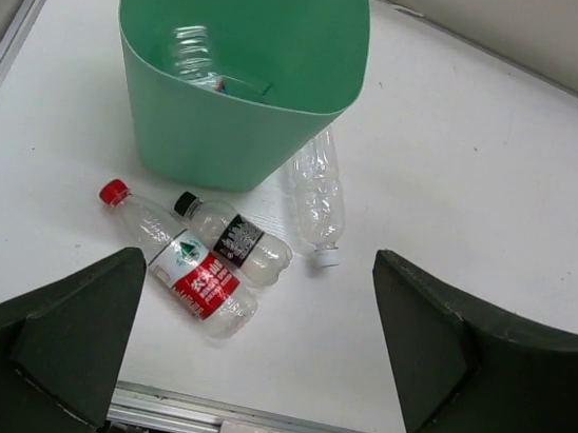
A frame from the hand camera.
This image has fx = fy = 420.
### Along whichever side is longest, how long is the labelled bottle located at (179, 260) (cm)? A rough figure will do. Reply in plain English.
Judging from the image, the labelled bottle located at (179, 260) is about 23 cm long.

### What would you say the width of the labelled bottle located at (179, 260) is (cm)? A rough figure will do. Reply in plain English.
The labelled bottle located at (179, 260) is approximately 6 cm in width.

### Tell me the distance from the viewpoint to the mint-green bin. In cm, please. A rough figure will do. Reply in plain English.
Relative to the camera, the mint-green bin sits at a depth of 48 cm.

